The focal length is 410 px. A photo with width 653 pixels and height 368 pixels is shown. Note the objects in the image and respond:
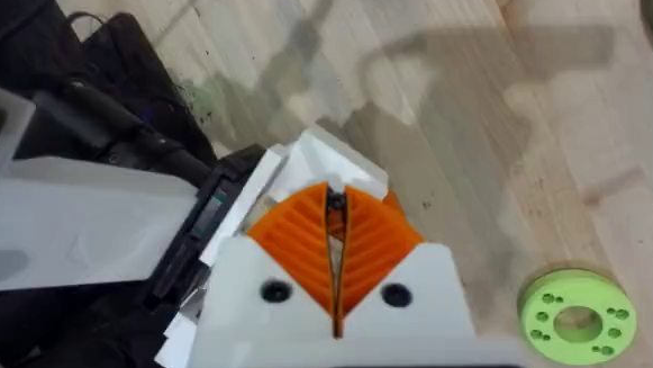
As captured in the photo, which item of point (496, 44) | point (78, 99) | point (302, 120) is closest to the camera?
point (78, 99)

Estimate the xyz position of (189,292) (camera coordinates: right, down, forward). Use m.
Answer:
(-0.081, 0.064, 0.242)

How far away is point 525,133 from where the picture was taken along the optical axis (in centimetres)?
34.7

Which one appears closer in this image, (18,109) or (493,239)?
(18,109)

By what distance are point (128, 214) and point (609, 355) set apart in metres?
0.404

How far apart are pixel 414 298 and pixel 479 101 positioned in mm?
276

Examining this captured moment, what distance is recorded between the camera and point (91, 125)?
0.219 meters

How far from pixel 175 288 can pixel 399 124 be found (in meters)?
0.235

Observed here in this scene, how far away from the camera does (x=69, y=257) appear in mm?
171

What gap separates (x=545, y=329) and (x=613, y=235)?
0.100 meters

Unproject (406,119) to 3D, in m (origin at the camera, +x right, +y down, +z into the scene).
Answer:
(0.071, -0.057, 0.369)

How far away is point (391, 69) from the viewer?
36.0 centimetres

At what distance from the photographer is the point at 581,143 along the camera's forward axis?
338mm

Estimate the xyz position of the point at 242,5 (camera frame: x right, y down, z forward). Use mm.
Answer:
(-78, -165, 378)

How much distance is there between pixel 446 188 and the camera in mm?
376

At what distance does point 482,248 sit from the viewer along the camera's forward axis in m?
0.384

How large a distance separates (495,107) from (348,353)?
0.305 metres

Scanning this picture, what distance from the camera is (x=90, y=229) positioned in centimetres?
17.1

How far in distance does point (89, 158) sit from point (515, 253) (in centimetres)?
34.8

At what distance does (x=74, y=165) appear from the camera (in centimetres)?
16.4

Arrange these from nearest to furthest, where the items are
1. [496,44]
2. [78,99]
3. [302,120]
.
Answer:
1. [78,99]
2. [496,44]
3. [302,120]

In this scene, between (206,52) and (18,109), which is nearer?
(18,109)
